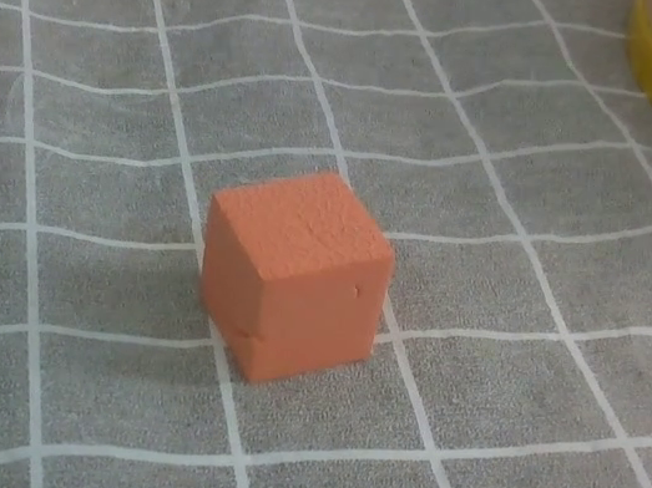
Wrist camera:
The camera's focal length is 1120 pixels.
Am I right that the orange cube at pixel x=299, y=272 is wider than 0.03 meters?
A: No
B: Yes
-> B
